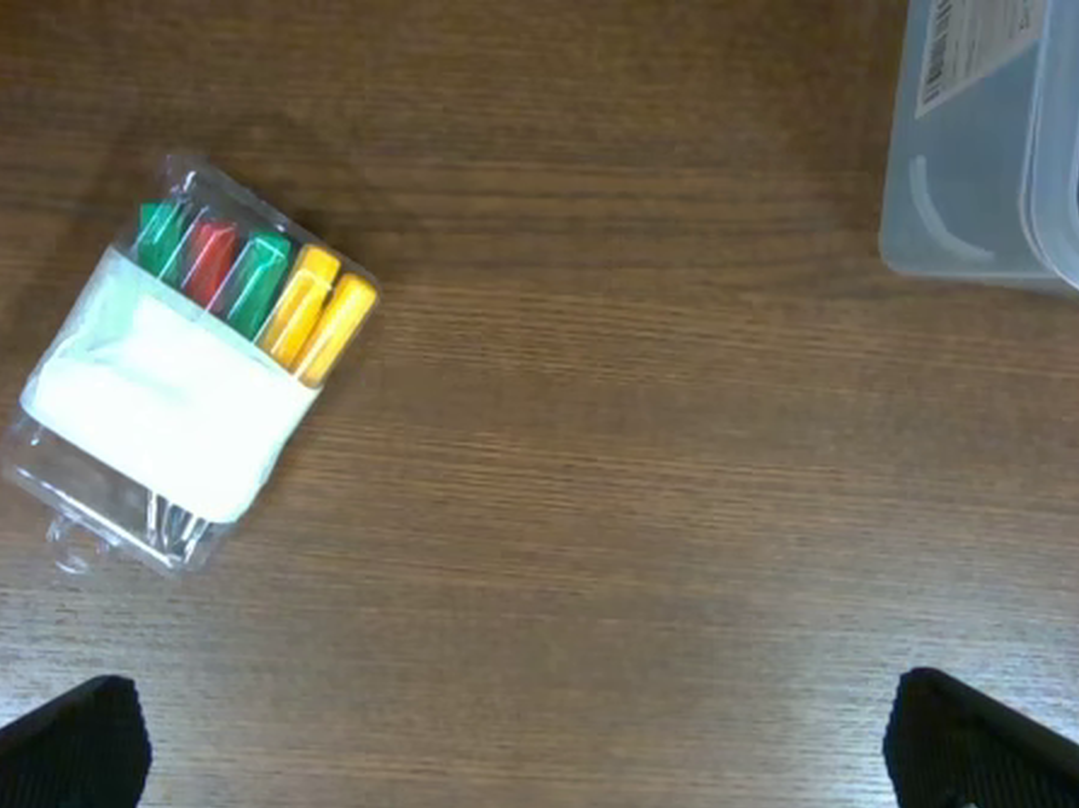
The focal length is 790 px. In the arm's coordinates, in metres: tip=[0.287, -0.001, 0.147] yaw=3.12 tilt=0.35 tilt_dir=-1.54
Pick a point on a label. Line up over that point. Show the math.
Label: pixel (964, 39)
Going straight down, the gripper lands at: (528, 490)
Gap right in the picture: about 0.106 m
Gap up in the picture: about 0.123 m
Picture right, in the arm's axes = (cos(yaw), sin(yaw)) = (cos(3.12), sin(3.12)) = (-1.000, 0.022)
Picture up, in the arm's axes = (-sin(yaw), cos(yaw)) = (-0.022, -1.000)
Move = gap right * picture right + gap up * picture up = 0.106 * (-1.000, 0.022) + 0.123 * (-0.022, -1.000) = (-0.109, -0.121) m
New position = tip + move = (0.287, -0.001) + (-0.109, -0.121) = (0.178, -0.122) m
Distance to move = sqrt((-0.109)^2 + (-0.121)^2) = 0.163 m
Lined up before the move (within 0.02 m)? 0.163 >= 0.02, so no
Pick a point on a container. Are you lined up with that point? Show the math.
Container: pixel (221, 310)
Going straight down, the gripper lands at: (528, 490)
Gap right in the picture: about -0.088 m
Gap up in the picture: about 0.055 m
Picture right, in the arm's axes = (cos(yaw), sin(yaw)) = (cos(3.12), sin(3.12)) = (-1.000, 0.022)
Picture up, in the arm's axes = (-sin(yaw), cos(yaw)) = (-0.022, -1.000)
Move = gap right * picture right + gap up * picture up = -0.088 * (-1.000, 0.022) + 0.055 * (-0.022, -1.000) = (0.087, -0.057) m
New position = tip + move = (0.287, -0.001) + (0.087, -0.057) = (0.374, -0.058) m
Distance to move = sqrt(0.087^2 + (-0.057)^2) = 0.104 m
Lined up (within 0.02 m)? 0.104 >= 0.02, so no
